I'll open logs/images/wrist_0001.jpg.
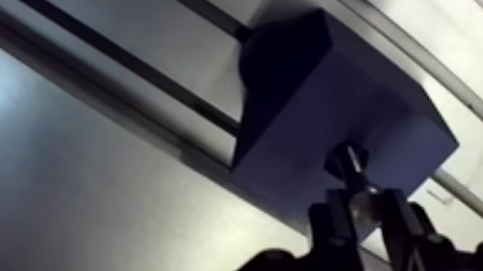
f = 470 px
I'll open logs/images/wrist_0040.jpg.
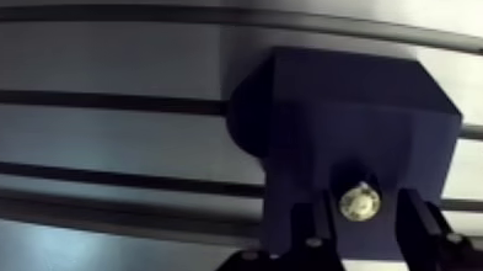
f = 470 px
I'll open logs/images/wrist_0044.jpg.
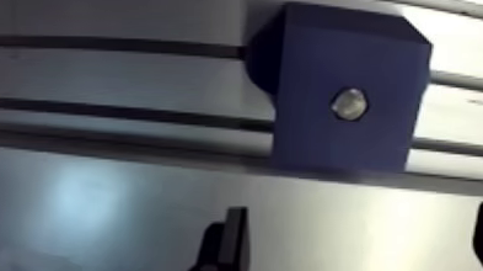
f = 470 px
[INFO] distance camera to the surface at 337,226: 338 millimetres
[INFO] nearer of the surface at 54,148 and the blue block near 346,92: the blue block near 346,92
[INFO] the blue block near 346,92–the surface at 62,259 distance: 288 millimetres
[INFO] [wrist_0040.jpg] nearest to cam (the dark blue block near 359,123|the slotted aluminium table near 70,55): the dark blue block
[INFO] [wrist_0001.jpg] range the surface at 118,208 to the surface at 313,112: 164 millimetres
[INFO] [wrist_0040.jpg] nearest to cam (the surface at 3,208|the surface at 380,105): the surface at 380,105
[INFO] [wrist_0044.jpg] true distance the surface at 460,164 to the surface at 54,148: 300 millimetres
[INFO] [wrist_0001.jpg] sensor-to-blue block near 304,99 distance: 189 millimetres
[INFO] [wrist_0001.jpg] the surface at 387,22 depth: 244 millimetres
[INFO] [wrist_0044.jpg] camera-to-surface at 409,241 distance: 339 millimetres
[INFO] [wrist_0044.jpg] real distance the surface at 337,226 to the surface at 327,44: 163 millimetres
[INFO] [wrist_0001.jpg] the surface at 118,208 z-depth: 299 millimetres
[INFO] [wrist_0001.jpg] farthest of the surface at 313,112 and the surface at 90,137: the surface at 90,137
